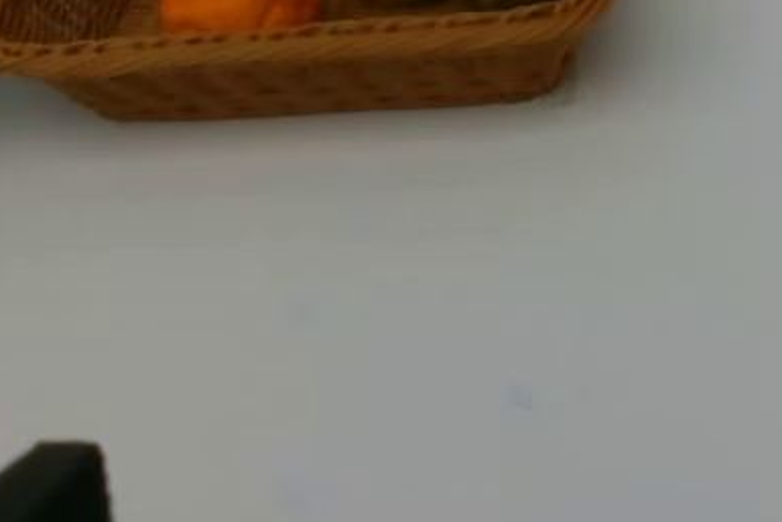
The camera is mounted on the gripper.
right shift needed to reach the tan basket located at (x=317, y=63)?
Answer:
no
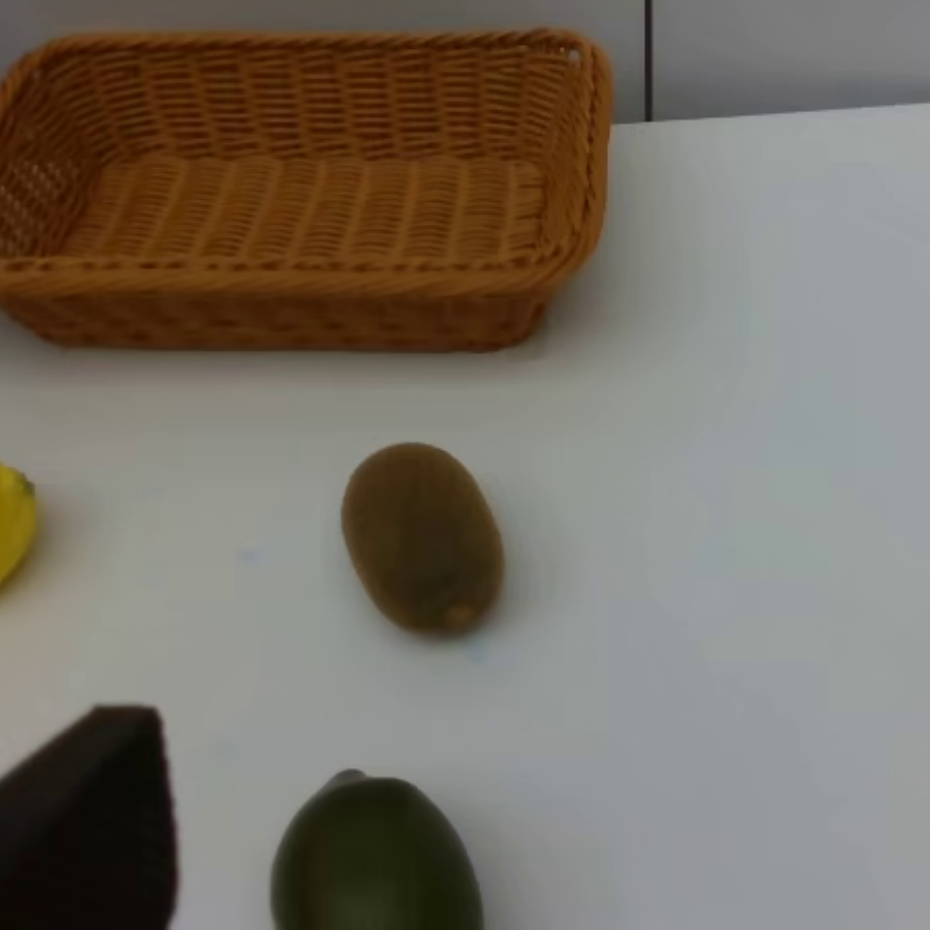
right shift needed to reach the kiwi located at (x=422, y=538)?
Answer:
no
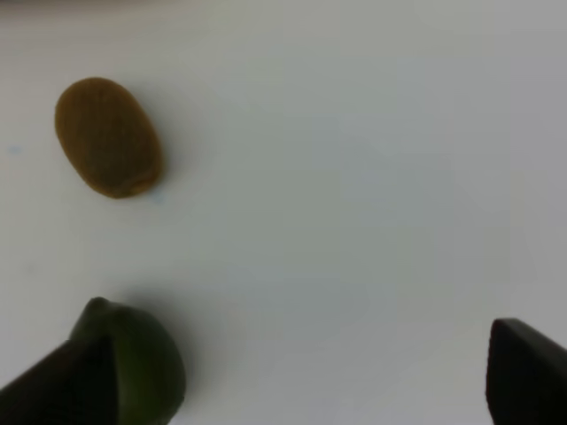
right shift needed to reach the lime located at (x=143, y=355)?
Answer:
no
